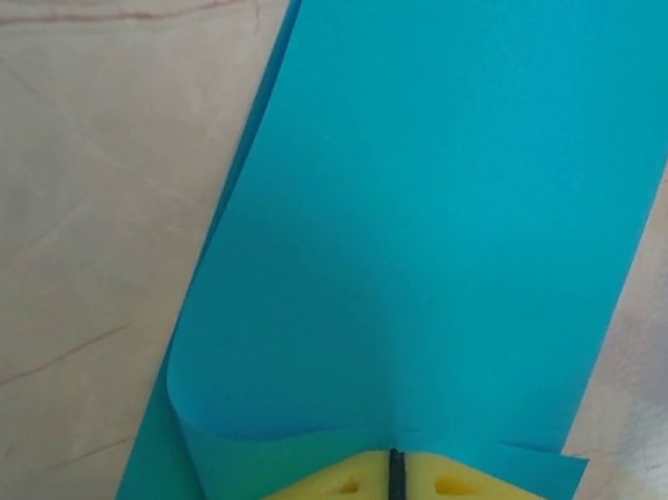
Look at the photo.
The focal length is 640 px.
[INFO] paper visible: true
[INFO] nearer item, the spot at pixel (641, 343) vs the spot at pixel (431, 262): the spot at pixel (431, 262)
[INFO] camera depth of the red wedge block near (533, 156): not in the image
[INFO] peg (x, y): peg not visible
